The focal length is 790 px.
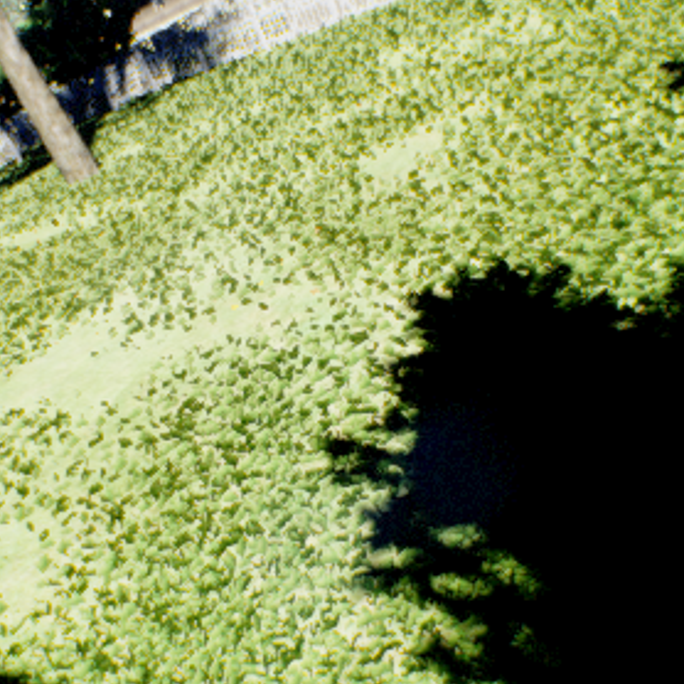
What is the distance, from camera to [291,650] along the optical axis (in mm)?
4255

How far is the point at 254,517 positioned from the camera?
5.24 meters

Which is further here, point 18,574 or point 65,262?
point 65,262

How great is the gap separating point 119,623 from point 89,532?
1.12 m

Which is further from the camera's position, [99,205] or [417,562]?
[99,205]

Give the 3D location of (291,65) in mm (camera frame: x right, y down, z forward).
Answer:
(-1241, -6312, 18311)

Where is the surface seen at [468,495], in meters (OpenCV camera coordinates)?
(0.76, 0.96, 4.92)

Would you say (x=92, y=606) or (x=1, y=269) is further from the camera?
(x=1, y=269)

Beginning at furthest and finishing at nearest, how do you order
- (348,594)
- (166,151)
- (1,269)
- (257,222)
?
(166,151) > (1,269) > (257,222) > (348,594)

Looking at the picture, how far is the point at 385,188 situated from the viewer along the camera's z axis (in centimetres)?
936

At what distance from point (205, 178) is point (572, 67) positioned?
222 inches

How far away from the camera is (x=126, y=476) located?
6.16 meters

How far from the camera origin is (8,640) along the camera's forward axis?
494 cm

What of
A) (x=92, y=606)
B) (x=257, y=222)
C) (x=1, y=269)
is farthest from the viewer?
(x=1, y=269)

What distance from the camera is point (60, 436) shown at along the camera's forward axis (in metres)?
6.97

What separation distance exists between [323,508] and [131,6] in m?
32.6

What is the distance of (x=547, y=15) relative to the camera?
493 inches

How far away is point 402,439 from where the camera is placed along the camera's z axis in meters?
5.61

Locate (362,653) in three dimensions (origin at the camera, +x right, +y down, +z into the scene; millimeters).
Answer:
(95, 1642, 4098)

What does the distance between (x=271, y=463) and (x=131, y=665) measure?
1.73 meters

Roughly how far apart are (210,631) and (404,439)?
1.90 m

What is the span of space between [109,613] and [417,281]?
3956mm

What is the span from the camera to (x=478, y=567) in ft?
14.6
